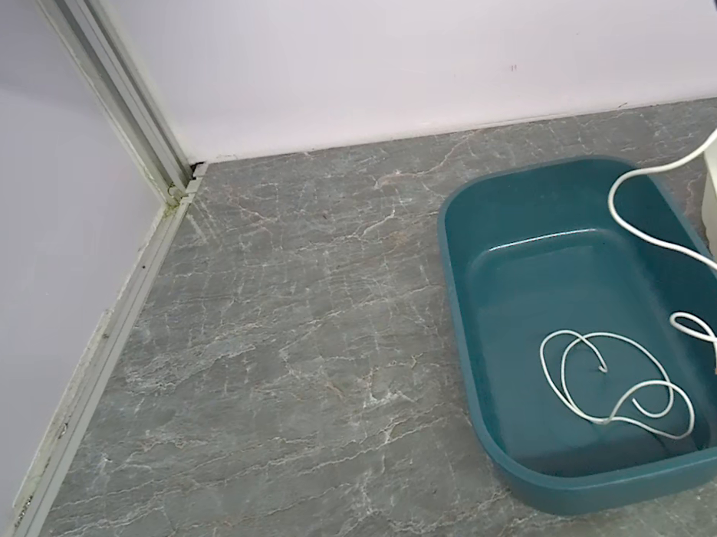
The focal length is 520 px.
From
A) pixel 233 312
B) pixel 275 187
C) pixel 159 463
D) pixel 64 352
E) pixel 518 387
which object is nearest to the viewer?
pixel 518 387

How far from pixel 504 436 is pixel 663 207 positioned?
0.608ft

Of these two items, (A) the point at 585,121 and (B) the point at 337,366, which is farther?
(A) the point at 585,121

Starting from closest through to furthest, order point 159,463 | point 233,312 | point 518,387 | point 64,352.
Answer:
1. point 518,387
2. point 159,463
3. point 233,312
4. point 64,352

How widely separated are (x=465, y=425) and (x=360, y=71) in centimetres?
39.9

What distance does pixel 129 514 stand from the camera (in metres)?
0.359

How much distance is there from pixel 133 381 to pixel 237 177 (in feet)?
0.811

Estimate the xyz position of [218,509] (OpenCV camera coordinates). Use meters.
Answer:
(-0.083, 0.141, 0.342)

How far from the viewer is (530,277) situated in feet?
1.287

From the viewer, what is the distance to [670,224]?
318mm

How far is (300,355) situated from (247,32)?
0.337 m

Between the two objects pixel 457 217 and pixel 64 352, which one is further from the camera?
pixel 64 352

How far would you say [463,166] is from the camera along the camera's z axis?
0.528m

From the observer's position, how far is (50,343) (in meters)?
0.498

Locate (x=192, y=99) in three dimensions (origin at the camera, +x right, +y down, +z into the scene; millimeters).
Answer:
(-168, -168, 640)

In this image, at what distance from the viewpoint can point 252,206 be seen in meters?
0.568

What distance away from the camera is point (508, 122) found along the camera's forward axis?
590 mm

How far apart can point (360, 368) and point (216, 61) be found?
375 mm

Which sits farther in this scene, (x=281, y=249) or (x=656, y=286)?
(x=281, y=249)

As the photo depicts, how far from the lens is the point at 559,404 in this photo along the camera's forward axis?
1.020 feet

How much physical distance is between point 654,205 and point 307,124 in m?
0.410

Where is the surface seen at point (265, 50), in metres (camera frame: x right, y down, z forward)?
(-0.086, -0.208, 0.594)

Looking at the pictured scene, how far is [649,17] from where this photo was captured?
507mm
